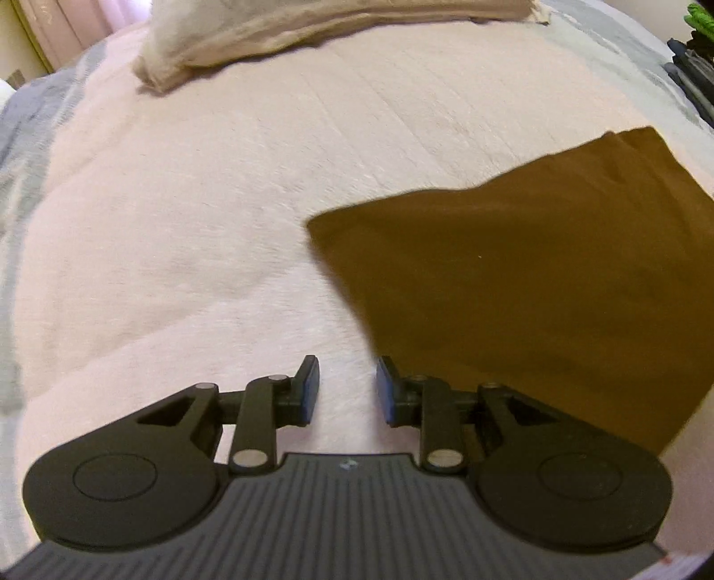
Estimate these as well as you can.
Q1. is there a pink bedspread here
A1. Yes

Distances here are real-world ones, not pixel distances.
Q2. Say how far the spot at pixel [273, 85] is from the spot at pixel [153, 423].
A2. 424 mm

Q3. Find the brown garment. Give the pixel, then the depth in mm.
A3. [527, 285], 205 mm

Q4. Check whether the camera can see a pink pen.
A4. No

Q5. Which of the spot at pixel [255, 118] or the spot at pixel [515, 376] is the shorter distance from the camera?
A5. The spot at pixel [515, 376]

